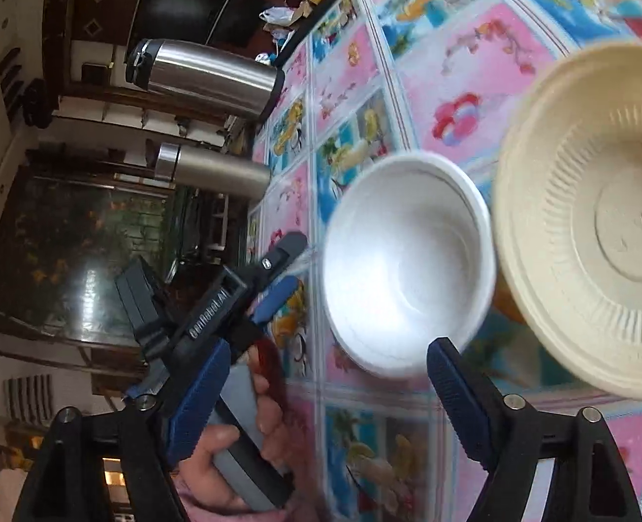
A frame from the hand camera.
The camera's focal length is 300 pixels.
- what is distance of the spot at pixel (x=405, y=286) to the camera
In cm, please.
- The range from the camera to the spot at pixel (x=405, y=286) is 21.2 cm.
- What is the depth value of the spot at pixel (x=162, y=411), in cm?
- Relative to the camera, the spot at pixel (x=162, y=411) sits at a depth of 6.7 cm.
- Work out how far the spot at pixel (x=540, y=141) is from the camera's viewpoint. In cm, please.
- The camera sees the spot at pixel (x=540, y=141) at a depth of 11.1 cm.
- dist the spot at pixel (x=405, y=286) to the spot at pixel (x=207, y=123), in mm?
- The Euclidean distance from the spot at pixel (x=405, y=286) to the spot at pixel (x=207, y=123) measures 3227 mm.
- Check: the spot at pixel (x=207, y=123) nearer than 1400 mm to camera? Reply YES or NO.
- NO
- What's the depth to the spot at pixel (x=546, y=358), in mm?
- Seen from the camera, the spot at pixel (x=546, y=358) lies at a depth of 120 mm.
